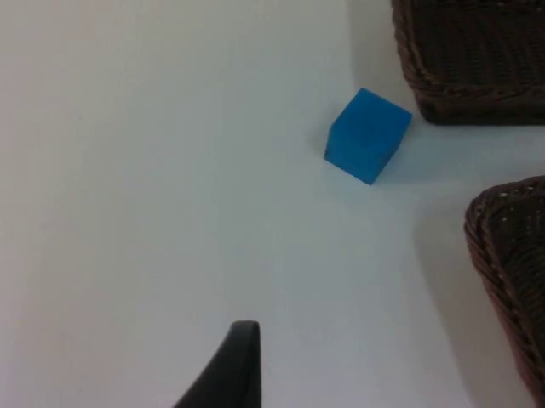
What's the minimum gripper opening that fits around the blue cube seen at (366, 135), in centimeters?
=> Maybe 5.3 cm.
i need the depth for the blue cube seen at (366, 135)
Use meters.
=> The depth is 0.417 m.
